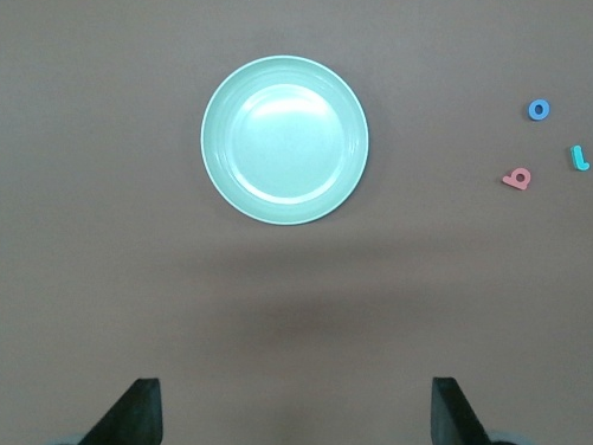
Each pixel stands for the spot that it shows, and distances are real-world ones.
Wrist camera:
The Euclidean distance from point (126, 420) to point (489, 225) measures 20.8 in.
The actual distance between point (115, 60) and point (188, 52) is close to 3.5 in.
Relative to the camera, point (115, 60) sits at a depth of 22.2 in.
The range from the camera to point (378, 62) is 21.4 in.
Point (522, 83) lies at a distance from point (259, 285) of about 16.3 in.
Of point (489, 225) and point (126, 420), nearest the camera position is point (126, 420).
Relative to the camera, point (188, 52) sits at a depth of 21.9 in.
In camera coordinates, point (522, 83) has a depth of 21.1 in.
